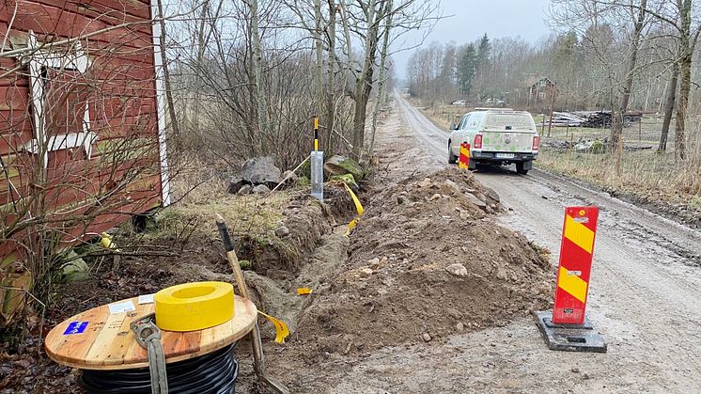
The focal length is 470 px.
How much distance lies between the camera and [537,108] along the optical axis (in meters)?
52.8

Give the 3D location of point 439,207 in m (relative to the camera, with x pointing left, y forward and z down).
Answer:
(-1.46, 7.77, 0.17)

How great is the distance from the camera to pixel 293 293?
626 centimetres

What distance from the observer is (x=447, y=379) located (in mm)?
3479

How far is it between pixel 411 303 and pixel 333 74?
901 cm

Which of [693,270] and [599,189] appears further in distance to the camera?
[599,189]

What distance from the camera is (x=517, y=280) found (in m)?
5.03

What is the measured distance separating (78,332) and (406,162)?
1513cm

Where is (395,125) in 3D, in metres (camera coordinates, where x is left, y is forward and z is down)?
(-3.95, 41.91, -6.32)

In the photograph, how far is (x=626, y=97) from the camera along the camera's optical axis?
2138 cm

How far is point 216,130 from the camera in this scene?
14.3m

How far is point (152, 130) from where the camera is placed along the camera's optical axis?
22.0 ft

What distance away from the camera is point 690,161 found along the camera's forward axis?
10.6 meters

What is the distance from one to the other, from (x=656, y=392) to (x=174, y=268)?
479 cm

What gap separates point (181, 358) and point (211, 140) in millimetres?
12407

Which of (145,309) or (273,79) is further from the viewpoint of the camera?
(273,79)

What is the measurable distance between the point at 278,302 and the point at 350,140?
10.7m

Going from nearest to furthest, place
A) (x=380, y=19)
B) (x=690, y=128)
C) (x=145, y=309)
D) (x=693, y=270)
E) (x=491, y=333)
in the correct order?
(x=145, y=309) → (x=491, y=333) → (x=693, y=270) → (x=690, y=128) → (x=380, y=19)

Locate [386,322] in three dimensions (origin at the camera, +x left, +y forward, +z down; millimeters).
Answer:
(-324, 4246, 1120)

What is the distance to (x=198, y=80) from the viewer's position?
12961 millimetres

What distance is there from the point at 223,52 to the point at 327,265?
7726 millimetres

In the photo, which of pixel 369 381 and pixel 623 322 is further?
pixel 623 322

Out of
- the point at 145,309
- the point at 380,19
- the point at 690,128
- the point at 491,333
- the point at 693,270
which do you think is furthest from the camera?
the point at 380,19
